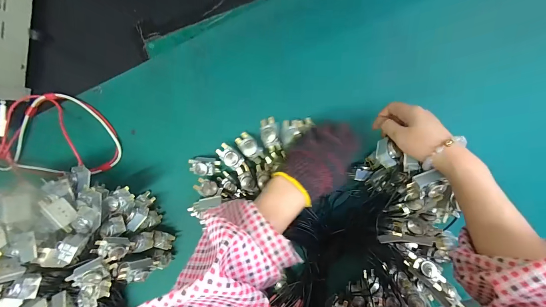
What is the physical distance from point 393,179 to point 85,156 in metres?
0.569

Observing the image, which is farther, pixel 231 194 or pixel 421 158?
pixel 231 194

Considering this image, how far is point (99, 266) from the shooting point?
36.0 cm

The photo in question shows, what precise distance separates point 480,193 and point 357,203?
0.184 metres

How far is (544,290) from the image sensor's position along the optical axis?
0.631 feet

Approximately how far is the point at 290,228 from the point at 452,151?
26.2 centimetres

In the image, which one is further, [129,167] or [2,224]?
[129,167]

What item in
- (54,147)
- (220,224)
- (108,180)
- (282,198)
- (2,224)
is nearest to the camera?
(220,224)

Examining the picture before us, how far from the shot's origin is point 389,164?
0.347 meters

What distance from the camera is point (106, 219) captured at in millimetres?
407

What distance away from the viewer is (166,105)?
0.465m

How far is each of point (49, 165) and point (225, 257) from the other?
1.738 feet

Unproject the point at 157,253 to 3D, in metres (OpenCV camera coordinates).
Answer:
(-0.210, 0.182, 0.449)

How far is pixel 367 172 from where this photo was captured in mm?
406

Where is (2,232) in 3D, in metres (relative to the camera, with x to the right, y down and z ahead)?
(-0.388, 0.113, 0.354)

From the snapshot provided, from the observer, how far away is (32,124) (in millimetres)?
488

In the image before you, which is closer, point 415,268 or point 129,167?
point 415,268

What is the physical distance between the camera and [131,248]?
0.423 metres

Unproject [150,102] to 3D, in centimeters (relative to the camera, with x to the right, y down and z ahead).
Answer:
(-23.4, -9.7, 47.1)

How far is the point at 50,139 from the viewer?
19.97 inches

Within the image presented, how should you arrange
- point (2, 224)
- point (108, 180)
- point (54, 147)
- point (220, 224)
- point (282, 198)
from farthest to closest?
point (54, 147)
point (108, 180)
point (2, 224)
point (282, 198)
point (220, 224)

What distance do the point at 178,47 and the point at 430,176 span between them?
454 millimetres

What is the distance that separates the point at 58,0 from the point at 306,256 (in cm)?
65.4
